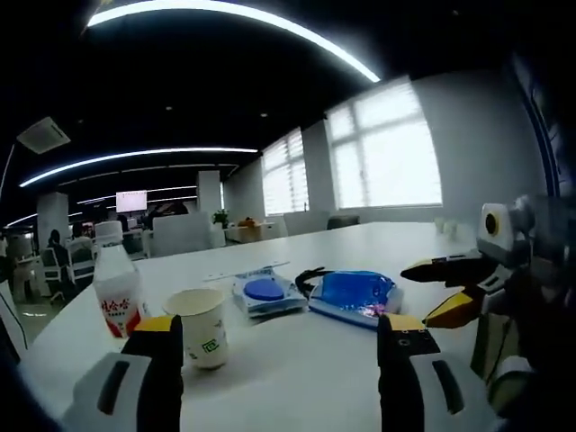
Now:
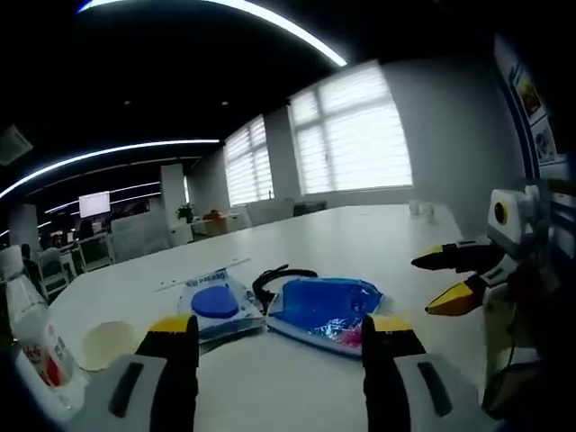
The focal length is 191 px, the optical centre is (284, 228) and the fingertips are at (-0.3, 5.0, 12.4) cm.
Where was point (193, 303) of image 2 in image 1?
[246, 290]
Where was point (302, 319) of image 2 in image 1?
[337, 300]
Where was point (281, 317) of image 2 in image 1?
[321, 298]
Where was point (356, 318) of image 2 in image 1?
[376, 301]
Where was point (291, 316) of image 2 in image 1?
[327, 298]
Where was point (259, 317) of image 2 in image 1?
[303, 298]
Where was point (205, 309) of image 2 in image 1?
[257, 293]
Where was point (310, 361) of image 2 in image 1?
[343, 332]
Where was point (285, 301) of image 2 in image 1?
[324, 288]
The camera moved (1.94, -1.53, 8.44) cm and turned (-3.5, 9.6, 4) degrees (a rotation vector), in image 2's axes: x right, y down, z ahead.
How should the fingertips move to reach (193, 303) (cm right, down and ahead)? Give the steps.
Match in image 1: (246, 290)
Lens distortion: too large to triangulate
Estimated depth ≈ 27.1 cm
Right of the camera ≈ -14.9 cm
Down from the camera ≈ 12.3 cm
From the fingertips = (right, down, depth) - fingertips = (-14.9, 12.3, 27.1) - (-0.3, 5.0, 12.4) = (-14.6, 7.3, 14.7) cm
Is that point where the fingertips would close? no
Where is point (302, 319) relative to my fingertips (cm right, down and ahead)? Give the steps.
Match in image 1: (337, 300)
Lens distortion: small
With the camera's turn undone = (337, 300) rotated by (3.5, -9.6, -4) degrees = (307, 282)
Disparity in y = 282 - 319 = -37 px
Pixels from centre = 282 - 228 = 54 px
Depth = (focal length × move down - pixels from centre × move ahead) / disparity = (191 × (-1.53) - 54 × 8.44) / (-37) = (-292.23 - 455.76) / (-37) = -747.99 / (-37) = 20.2 cm
Right of the camera ≈ 2.1 cm
Down from the camera ≈ 10.4 cm
From the fingertips = (right, down, depth) - fingertips = (2.1, 10.4, 20.2) - (-0.3, 5.0, 12.4) = (2.4, 5.4, 7.8) cm
Is that point where the fingertips would close? no
